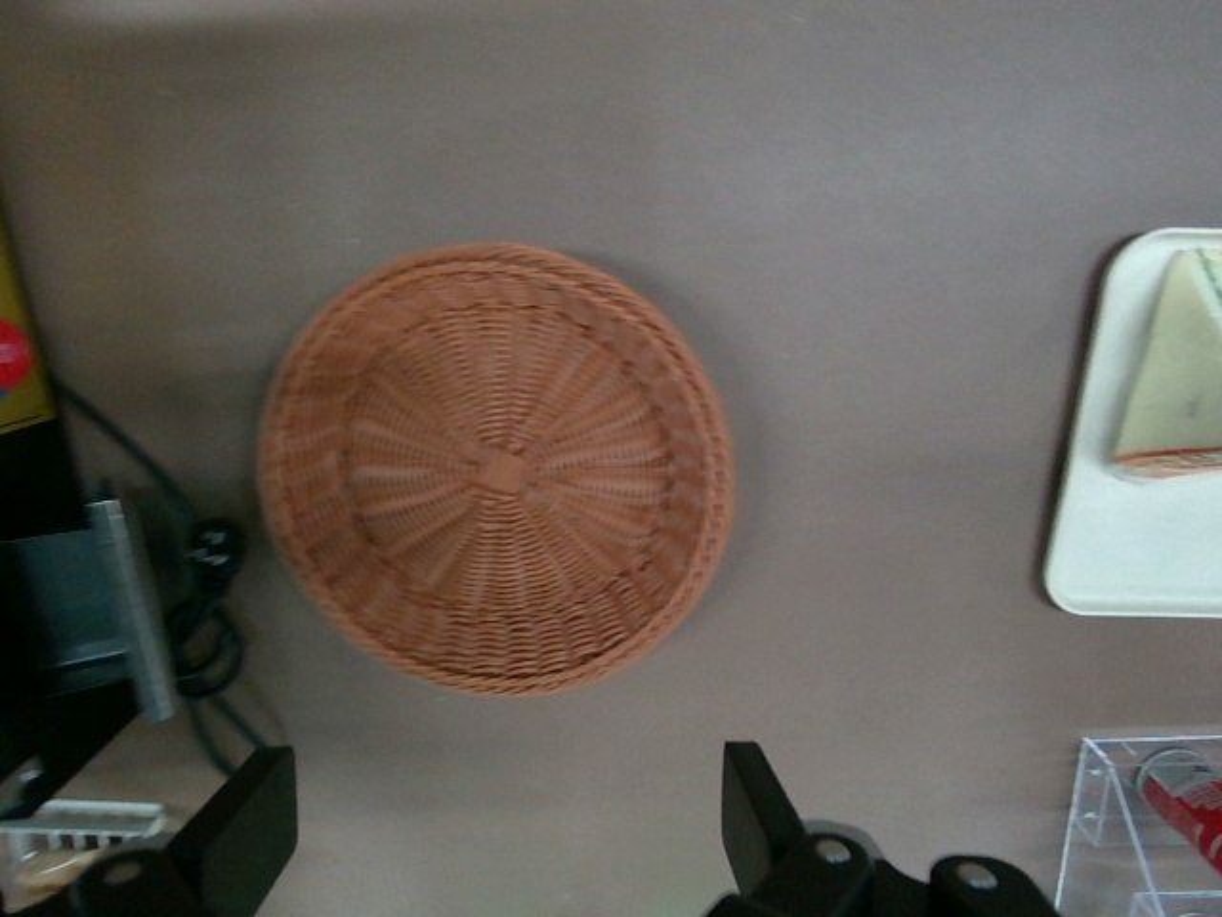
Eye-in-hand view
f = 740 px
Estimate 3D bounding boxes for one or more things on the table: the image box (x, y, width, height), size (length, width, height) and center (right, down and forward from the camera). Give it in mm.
round wicker basket: [260, 245, 473, 450], [286, 281, 53], [-69, 10, 488] mm

